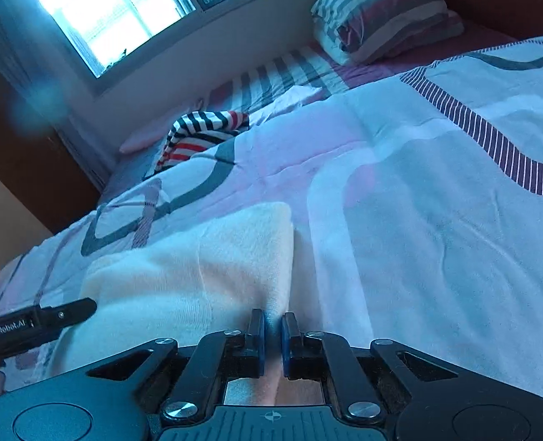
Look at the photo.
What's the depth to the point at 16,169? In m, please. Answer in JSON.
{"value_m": 1.854}
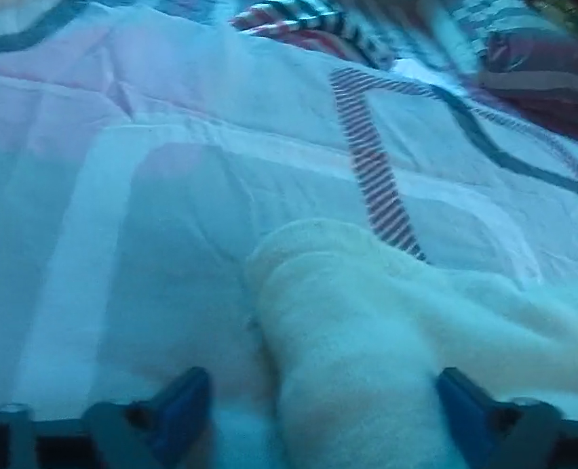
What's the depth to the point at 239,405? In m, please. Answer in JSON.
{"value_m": 0.154}
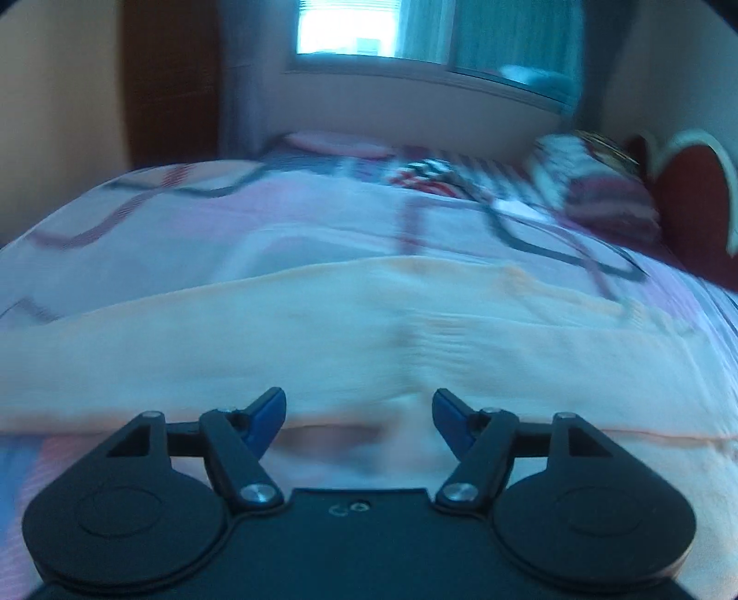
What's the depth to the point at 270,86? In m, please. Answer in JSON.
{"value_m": 1.550}
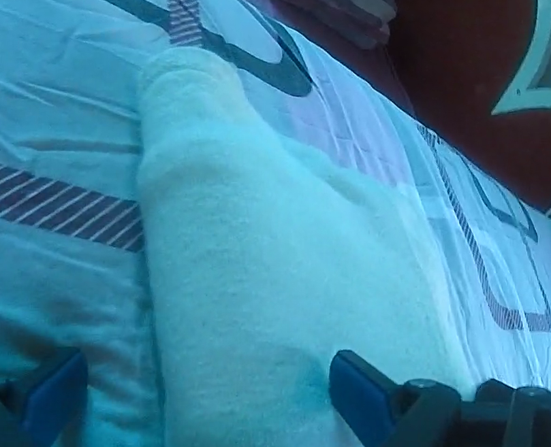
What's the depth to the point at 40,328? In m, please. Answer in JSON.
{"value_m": 0.139}
